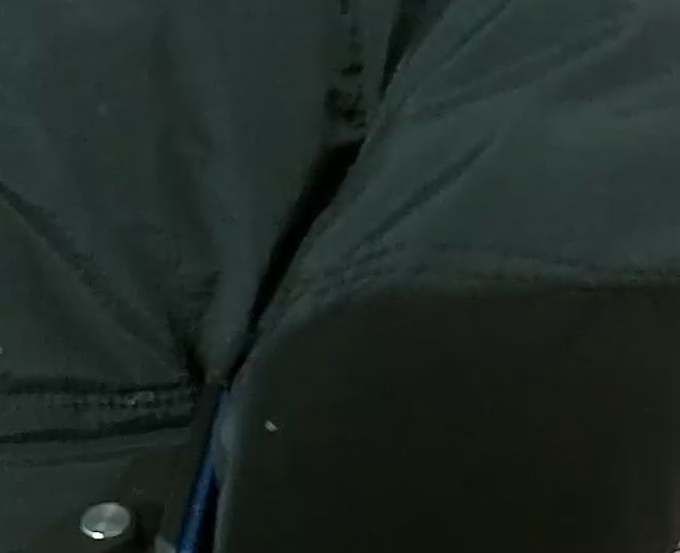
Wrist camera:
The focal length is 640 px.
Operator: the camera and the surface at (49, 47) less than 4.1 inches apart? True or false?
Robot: false
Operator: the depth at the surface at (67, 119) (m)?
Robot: 0.136 meters
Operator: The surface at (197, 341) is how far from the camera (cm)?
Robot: 12.6 centimeters
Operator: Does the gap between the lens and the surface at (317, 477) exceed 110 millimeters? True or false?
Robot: false
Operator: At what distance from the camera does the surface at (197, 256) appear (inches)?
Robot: 5.1 inches
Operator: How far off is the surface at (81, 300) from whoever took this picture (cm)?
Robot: 12.5 centimeters
